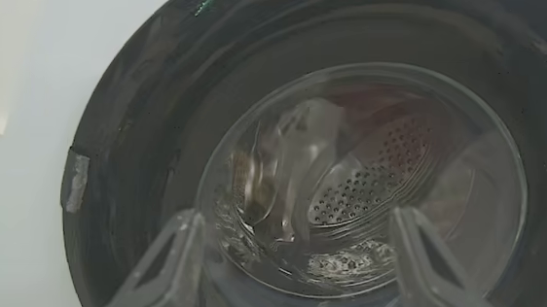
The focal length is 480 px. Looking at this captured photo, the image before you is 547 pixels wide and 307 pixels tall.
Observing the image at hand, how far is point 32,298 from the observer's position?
44.8 centimetres

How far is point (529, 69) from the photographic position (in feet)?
1.201

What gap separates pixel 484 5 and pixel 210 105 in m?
0.215

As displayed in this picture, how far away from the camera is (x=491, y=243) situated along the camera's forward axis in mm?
450

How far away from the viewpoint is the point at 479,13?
1.147 feet

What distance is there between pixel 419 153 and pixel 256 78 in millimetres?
179

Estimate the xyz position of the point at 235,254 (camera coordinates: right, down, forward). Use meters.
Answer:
(-0.038, 0.102, 0.478)

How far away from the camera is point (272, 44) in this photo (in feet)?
1.170

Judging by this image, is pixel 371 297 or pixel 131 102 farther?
pixel 371 297

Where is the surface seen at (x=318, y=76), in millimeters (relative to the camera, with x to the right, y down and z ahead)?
(37, -61, 386)

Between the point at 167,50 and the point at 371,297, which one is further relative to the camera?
the point at 371,297

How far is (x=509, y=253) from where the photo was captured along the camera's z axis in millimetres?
437

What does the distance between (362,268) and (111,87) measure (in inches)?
12.06

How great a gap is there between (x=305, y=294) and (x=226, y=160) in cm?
18.4

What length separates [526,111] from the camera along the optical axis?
15.16 inches

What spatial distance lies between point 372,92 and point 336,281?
20.8cm

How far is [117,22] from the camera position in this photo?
36.4 centimetres

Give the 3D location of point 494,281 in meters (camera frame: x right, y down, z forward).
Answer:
(0.218, 0.125, 0.446)

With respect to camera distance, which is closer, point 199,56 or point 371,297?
point 199,56

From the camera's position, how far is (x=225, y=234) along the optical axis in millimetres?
465

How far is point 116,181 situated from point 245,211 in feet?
0.453
